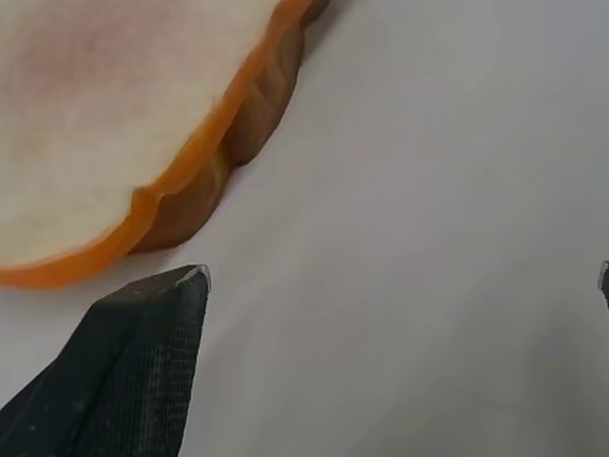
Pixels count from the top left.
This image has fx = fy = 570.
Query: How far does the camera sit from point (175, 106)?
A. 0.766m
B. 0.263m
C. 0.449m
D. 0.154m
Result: D
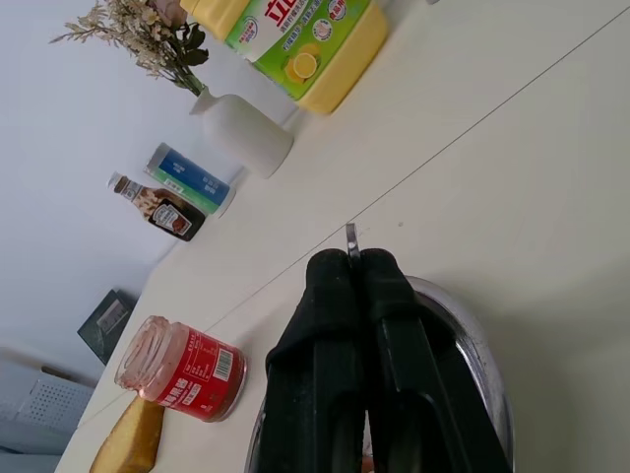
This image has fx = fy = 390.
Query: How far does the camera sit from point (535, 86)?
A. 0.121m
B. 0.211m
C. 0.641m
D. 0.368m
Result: B
